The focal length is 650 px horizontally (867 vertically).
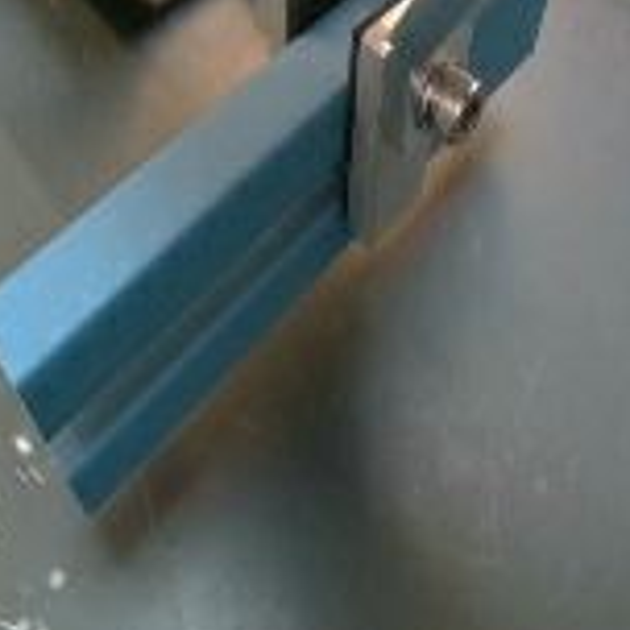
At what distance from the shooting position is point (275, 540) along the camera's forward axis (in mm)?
150

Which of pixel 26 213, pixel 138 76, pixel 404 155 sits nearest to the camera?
pixel 404 155

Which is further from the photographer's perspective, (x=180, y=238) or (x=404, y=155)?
(x=404, y=155)

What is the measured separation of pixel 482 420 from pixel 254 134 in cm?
8.2

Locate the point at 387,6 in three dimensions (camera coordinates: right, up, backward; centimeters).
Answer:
(1.5, 4.8, -13.2)

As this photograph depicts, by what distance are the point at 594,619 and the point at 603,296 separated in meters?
0.067

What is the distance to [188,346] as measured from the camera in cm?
13.4

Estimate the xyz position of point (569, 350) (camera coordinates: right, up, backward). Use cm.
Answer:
(6.7, -0.7, -17.3)

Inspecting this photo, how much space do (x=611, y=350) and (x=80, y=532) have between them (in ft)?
0.453

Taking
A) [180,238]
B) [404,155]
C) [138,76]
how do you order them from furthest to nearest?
1. [138,76]
2. [404,155]
3. [180,238]

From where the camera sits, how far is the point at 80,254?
110 mm

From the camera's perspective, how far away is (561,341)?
6.83 inches

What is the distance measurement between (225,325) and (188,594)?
0.046 m

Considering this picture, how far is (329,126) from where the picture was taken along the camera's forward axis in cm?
13.0

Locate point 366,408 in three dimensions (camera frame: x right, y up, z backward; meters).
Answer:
(0.013, -0.017, -0.164)

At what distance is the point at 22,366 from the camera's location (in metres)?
0.102

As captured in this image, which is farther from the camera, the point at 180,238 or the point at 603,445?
the point at 603,445

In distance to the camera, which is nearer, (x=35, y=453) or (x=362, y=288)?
(x=35, y=453)

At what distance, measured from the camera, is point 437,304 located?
6.95 inches

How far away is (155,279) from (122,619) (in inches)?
2.51

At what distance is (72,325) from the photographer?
0.105 metres

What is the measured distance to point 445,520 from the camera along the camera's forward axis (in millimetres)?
153

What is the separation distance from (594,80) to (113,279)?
17.2 cm
